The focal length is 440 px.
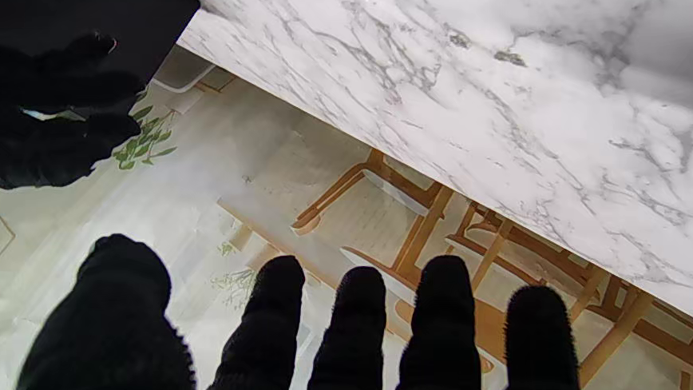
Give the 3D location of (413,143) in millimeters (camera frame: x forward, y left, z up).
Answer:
(401, -60, 46)

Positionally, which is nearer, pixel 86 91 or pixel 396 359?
pixel 86 91

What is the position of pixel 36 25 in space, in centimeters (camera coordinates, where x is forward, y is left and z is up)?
(31.5, 23.2, 12.7)

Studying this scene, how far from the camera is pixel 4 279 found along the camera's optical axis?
2.493ft

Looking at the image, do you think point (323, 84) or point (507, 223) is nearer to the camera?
point (323, 84)

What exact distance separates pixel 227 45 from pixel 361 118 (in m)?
0.19

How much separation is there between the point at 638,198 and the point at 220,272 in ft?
1.90

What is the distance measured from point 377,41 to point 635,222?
18.6 cm

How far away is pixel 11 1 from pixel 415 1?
29.3 cm

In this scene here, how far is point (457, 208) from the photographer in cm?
64.7

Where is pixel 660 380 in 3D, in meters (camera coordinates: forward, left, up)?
(0.558, -0.393, -0.232)

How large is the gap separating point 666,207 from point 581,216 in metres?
0.09

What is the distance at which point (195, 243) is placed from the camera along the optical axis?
70.9 cm

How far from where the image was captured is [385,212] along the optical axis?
2.188 feet

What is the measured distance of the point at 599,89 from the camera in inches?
6.79

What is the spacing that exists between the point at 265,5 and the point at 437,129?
0.15 metres

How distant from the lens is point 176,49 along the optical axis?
35.10 inches

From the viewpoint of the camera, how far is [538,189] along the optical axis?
31.7 cm

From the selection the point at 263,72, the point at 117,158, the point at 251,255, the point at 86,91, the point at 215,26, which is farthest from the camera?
the point at 117,158

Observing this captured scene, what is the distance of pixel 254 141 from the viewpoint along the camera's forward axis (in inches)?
29.94

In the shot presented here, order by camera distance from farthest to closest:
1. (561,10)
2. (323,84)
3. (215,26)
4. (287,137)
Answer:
(287,137)
(215,26)
(323,84)
(561,10)

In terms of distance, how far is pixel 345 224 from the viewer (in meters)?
0.67

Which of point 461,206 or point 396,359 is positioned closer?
point 396,359
